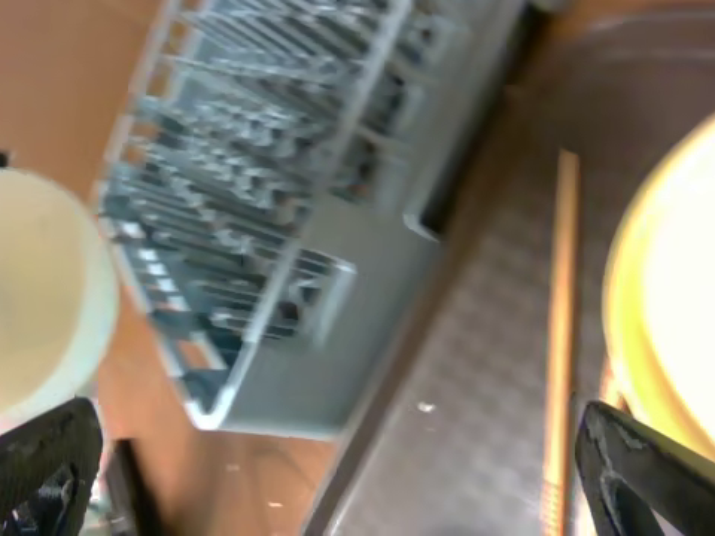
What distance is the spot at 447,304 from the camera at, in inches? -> 11.9 in
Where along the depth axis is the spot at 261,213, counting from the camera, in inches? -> 18.1 in
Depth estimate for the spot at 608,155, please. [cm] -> 25.3 cm
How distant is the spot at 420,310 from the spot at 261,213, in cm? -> 21.2 cm
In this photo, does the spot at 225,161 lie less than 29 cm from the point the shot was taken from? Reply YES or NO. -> NO
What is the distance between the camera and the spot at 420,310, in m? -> 0.316 m
